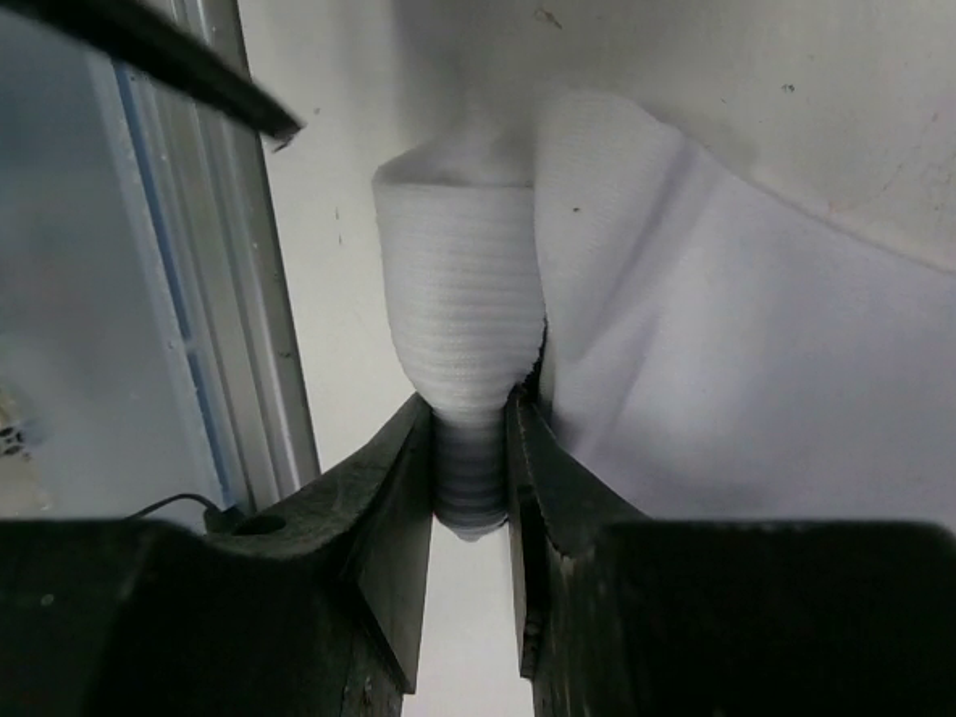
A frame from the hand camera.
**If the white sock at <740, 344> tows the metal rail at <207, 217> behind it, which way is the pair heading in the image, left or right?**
Right.

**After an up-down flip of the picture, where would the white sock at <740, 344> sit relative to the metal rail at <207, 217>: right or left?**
Right.

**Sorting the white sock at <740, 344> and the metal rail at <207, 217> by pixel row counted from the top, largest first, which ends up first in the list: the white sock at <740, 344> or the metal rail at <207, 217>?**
The white sock.

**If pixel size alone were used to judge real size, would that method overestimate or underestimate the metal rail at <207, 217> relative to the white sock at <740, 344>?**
Underestimate.

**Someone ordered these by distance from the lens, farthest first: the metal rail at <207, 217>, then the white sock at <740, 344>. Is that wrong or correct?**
Correct.

